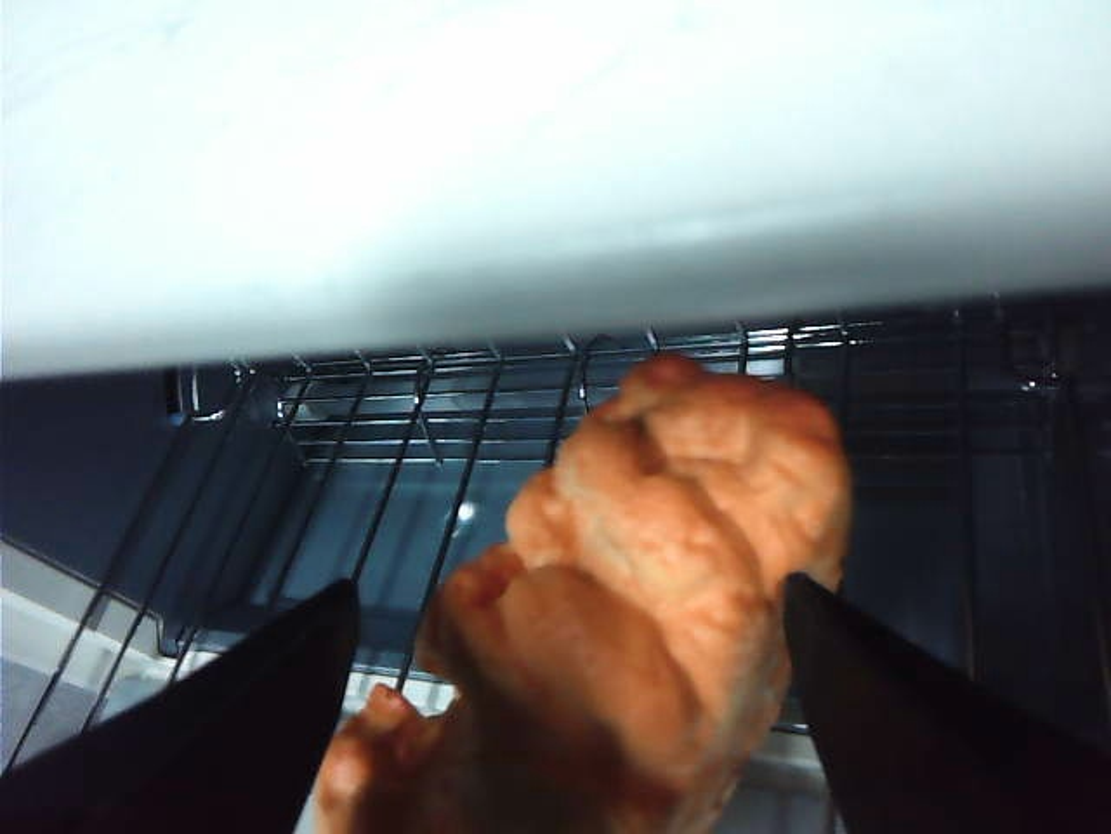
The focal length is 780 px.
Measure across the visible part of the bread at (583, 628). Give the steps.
Actual size ≈ 5.2 cm
Opposite edges: (481, 554), (751, 749)
Apparent size = √((751 − 481)² + (749 − 554)²) = 333 px
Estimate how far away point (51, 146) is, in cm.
9.3
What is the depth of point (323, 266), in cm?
9.0
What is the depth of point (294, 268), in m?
0.092
